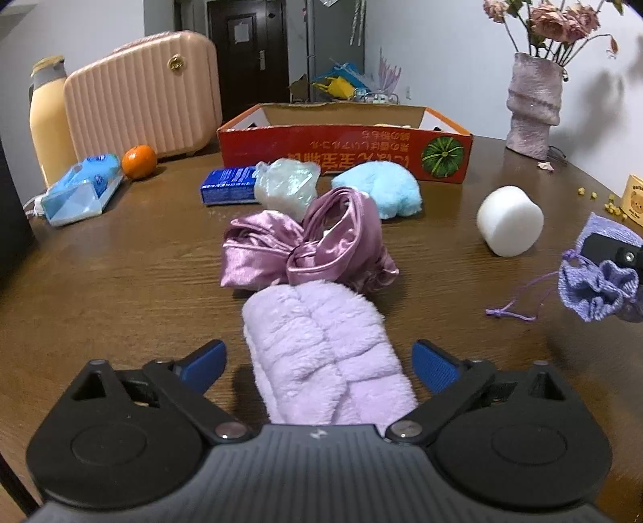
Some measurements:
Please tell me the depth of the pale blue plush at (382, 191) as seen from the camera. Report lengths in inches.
Its depth is about 10.7 inches.
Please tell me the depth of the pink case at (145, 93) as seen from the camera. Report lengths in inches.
Its depth is about 14.9 inches.
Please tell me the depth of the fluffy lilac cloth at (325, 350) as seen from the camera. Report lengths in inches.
Its depth is about 4.7 inches.
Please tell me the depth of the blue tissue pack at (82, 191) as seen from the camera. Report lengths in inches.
Its depth is about 11.7 inches.
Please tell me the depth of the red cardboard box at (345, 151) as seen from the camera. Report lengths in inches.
Its depth is about 13.4 inches.
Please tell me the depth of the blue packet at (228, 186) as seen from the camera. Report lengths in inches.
Its depth is about 11.8 inches.
